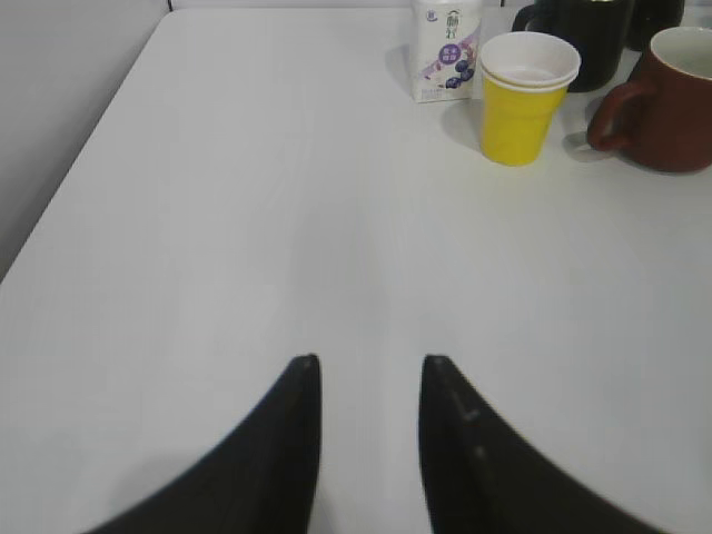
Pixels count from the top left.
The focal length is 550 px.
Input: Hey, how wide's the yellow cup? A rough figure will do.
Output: Approximately 58 mm
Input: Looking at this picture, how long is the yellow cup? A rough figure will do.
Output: Approximately 99 mm
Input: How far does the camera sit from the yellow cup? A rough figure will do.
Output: Approximately 393 mm
